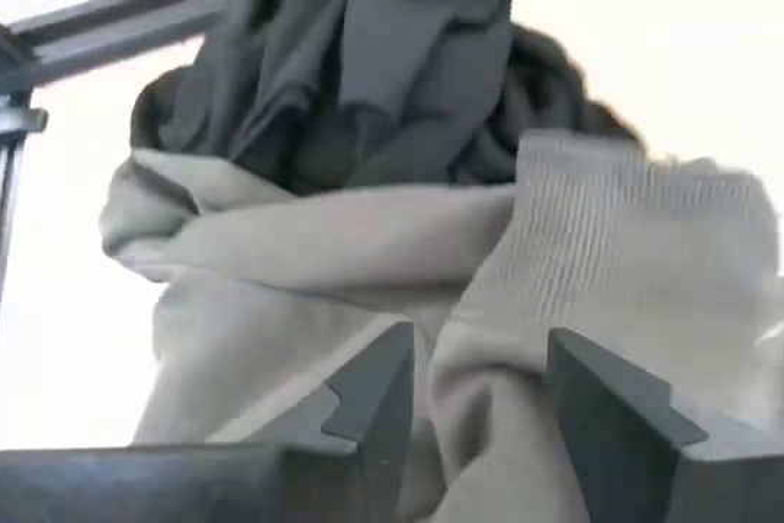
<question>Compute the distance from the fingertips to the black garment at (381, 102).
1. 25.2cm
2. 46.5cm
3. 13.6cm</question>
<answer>3</answer>
